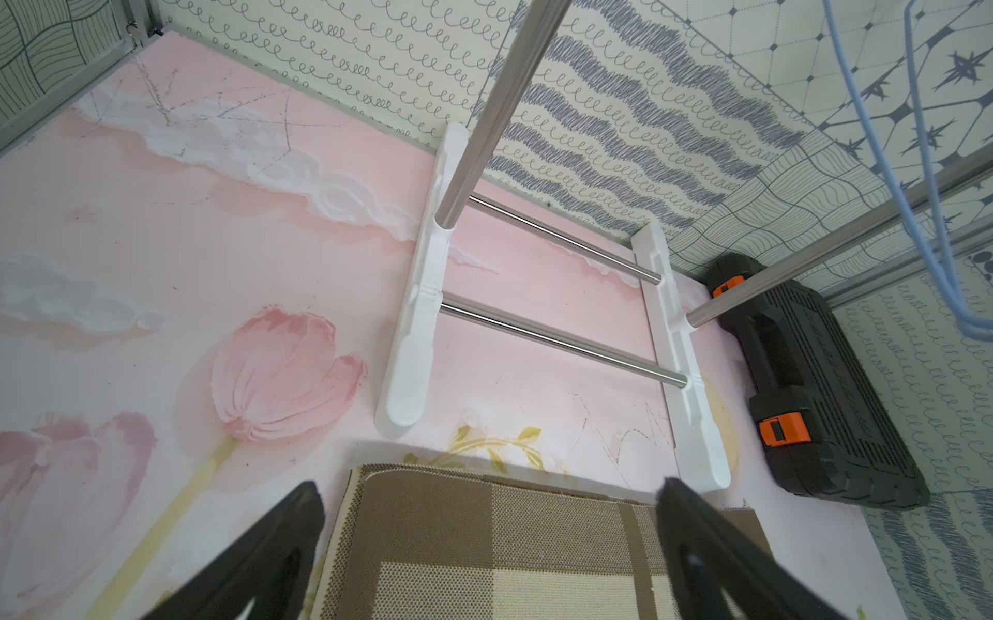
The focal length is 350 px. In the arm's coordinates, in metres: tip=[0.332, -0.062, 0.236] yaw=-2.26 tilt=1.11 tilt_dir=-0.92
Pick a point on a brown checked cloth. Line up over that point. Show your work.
Brown checked cloth: pixel (450, 545)
Where the gripper would land: (370, 531)
Error right in the picture ≈ 0.060 m
Error up in the picture ≈ -0.008 m
Picture right, in the arm's axes = (cos(yaw), sin(yaw)) = (cos(-2.26), sin(-2.26)) = (-0.636, -0.772)
Picture up, in the arm's axes = (-sin(yaw), cos(yaw)) = (0.772, -0.636)
Move = error right × picture right + error up × picture up = 0.060 × (-0.636, -0.772) + (-0.008) × (0.772, -0.636) = (-0.044, -0.041) m
Target = tip + move = (0.332, -0.062) + (-0.044, -0.041) = (0.288, -0.103) m
Distance to move = √((-0.044)² + (-0.041)²) = 0.060 m
Lined up before the move (within 0.02 m)? 0.060 ≥ 0.02, so no
